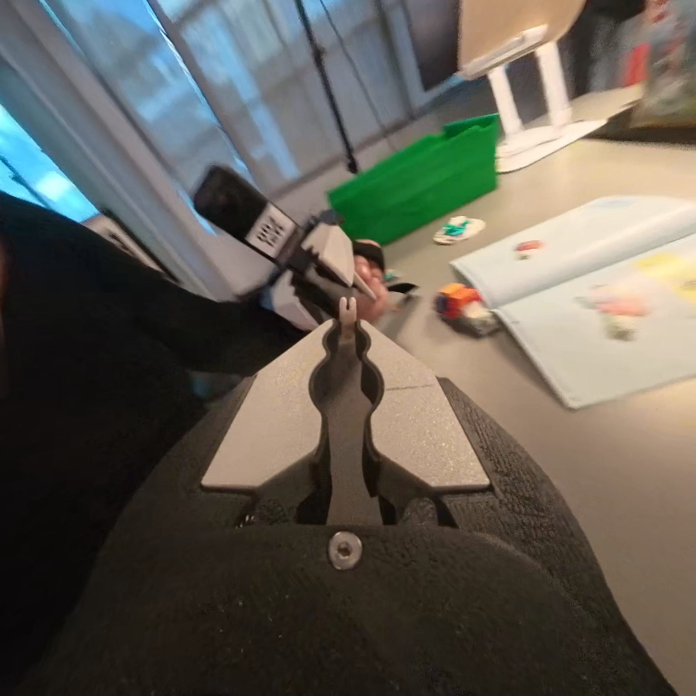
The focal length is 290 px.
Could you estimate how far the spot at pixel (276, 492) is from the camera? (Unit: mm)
About 65mm.

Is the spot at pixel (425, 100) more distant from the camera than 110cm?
Yep.

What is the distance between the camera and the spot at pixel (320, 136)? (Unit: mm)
About 2652mm.

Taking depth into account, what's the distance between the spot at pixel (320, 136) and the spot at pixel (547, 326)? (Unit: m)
About 3.116m.

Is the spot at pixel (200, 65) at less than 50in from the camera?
Nope.

